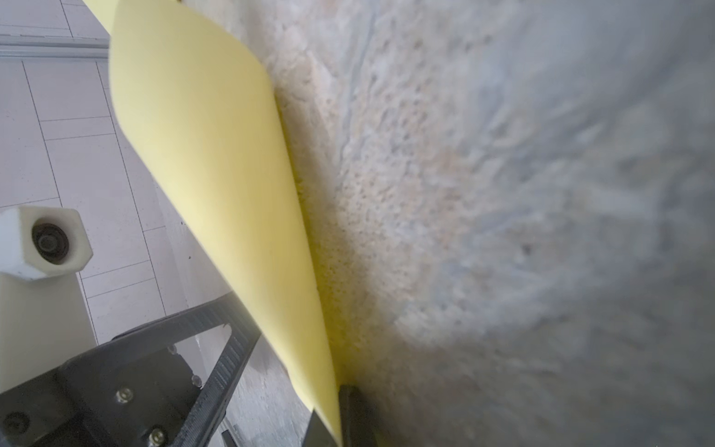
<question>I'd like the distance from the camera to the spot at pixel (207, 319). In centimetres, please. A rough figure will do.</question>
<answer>14 cm.</answer>
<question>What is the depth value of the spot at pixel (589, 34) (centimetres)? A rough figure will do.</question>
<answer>3 cm.</answer>
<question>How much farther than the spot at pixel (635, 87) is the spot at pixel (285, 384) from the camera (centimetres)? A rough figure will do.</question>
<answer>13 cm.</answer>
